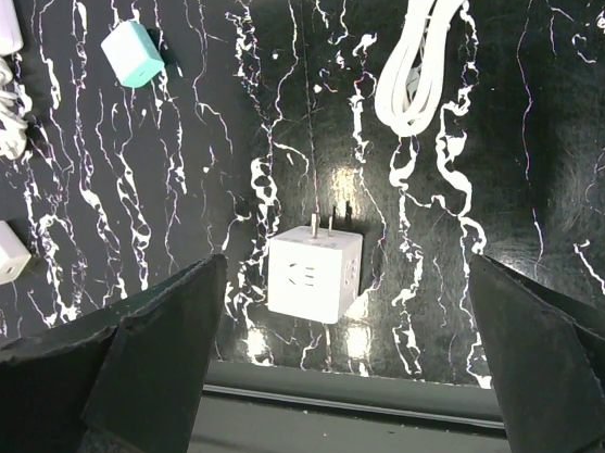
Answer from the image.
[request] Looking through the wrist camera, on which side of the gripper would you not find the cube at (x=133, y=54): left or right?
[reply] Right.
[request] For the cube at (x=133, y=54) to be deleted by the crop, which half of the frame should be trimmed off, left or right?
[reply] Left.
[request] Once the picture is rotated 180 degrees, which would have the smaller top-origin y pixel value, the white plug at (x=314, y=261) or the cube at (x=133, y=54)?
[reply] The white plug.
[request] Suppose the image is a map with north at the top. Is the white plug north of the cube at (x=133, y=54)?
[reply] No.
